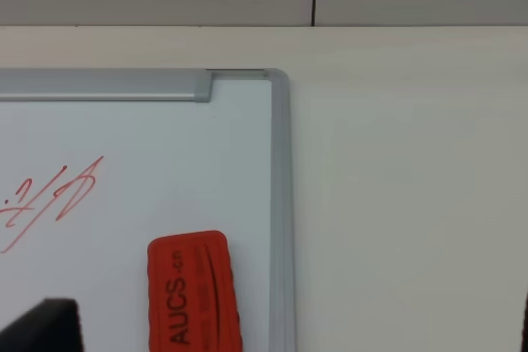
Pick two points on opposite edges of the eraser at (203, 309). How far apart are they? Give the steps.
Actual size ≈ 5.4 cm
Opposite edges: (149, 316), (236, 306)
Size in the image = √((236 − 149)² + (316 − 306)²) = 88 px
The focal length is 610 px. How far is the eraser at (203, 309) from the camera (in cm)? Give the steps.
Depth = focal length × actual size / size in the image = 610 × 5.4 / 88 = 37.4 cm
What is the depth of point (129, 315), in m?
0.407
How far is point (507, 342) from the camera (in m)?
0.401
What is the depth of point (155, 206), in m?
0.470
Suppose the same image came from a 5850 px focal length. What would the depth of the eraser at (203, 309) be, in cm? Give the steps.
Depth = focal length × actual size / size in the image = 5850 × 5.4 / 88 = 359.0 cm
